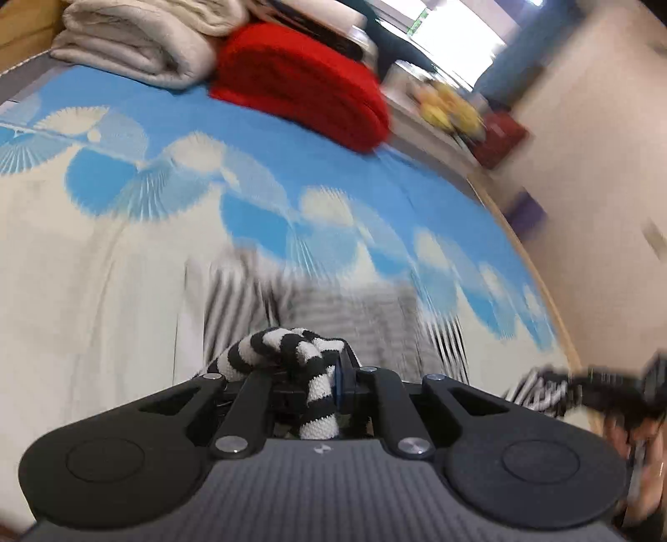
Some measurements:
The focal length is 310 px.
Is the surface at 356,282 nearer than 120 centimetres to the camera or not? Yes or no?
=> Yes.
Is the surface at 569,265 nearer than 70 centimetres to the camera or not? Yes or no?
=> No.
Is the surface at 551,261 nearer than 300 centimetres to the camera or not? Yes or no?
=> Yes.
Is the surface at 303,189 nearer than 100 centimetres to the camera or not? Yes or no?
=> Yes.
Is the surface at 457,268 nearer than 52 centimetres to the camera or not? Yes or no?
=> No.
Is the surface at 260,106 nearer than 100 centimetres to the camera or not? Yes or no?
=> Yes.
